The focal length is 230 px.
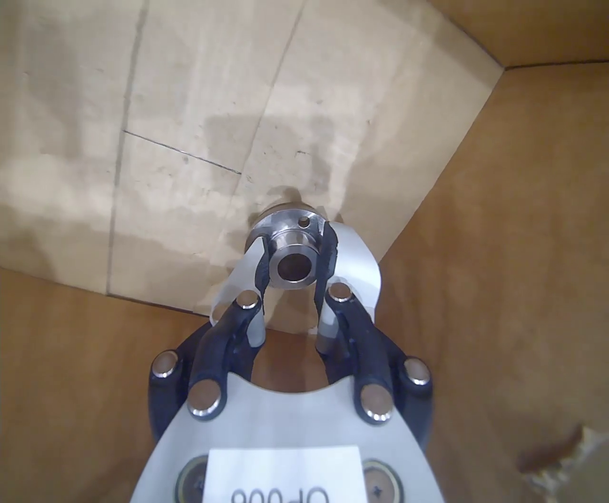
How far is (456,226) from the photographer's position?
12.3 cm

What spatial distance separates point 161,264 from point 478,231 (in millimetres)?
180

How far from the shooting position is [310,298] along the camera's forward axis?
174 millimetres

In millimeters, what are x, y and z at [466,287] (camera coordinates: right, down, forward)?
(84, 22, 108)

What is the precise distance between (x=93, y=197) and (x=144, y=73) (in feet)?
0.232

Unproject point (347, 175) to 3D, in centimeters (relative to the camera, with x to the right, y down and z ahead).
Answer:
(2.8, -3.8, 12.5)

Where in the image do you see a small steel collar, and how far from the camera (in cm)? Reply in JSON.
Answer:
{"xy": [285, 225], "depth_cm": 12.6}

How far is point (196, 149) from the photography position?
0.111 metres

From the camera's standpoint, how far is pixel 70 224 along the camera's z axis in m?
0.125

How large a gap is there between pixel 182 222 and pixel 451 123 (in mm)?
161

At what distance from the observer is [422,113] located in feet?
0.379

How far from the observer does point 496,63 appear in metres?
0.109

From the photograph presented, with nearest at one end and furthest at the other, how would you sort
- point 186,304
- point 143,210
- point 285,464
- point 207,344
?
point 285,464
point 207,344
point 143,210
point 186,304

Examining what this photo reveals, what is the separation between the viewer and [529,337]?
77 mm

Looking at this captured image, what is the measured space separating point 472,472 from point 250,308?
11.0 centimetres

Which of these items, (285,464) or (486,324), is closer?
(285,464)

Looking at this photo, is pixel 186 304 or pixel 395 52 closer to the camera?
pixel 395 52

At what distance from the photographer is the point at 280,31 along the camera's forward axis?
0.300 feet
